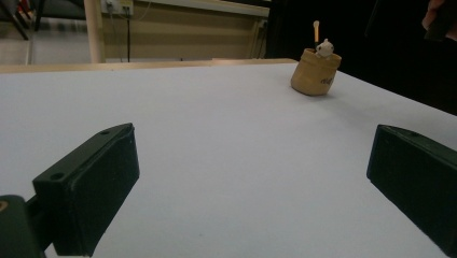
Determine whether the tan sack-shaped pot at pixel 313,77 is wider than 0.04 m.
yes
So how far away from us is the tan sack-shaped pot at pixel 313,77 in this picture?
Relative to the camera, the tan sack-shaped pot at pixel 313,77 sits at a depth of 44.1 cm.
